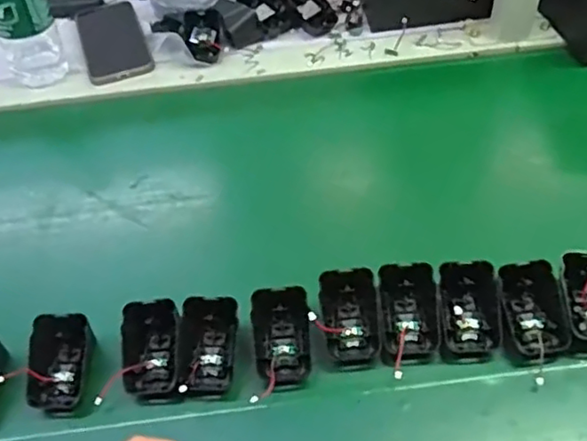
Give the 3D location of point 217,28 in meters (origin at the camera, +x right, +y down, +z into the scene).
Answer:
(-0.093, -0.234, 0.767)

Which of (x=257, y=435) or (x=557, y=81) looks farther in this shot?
(x=557, y=81)

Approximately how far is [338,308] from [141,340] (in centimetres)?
15.8

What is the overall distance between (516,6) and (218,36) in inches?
13.75

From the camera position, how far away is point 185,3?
80.7 cm

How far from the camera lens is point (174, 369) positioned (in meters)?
0.478

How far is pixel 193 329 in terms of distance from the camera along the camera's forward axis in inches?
19.06

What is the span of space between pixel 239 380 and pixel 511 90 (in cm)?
51.0

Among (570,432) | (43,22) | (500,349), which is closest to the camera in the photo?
(570,432)

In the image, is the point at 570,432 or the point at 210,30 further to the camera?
the point at 210,30

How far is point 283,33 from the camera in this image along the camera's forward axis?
0.783 meters

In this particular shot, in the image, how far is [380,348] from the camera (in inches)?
18.95

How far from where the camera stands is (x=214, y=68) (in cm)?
74.2

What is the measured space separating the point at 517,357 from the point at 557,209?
42.3cm

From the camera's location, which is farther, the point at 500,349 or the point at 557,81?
the point at 557,81

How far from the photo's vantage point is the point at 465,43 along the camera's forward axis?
753mm

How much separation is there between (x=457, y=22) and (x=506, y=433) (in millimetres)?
513

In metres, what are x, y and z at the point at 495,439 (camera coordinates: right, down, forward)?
(0.141, 0.153, 0.439)

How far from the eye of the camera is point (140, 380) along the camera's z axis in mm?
484

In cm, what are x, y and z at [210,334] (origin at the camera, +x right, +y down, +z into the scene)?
(-6.5, 9.0, 49.9)

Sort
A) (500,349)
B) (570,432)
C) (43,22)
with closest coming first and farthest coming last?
(570,432) < (500,349) < (43,22)

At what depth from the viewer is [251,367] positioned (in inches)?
18.99

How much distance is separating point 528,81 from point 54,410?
627 mm
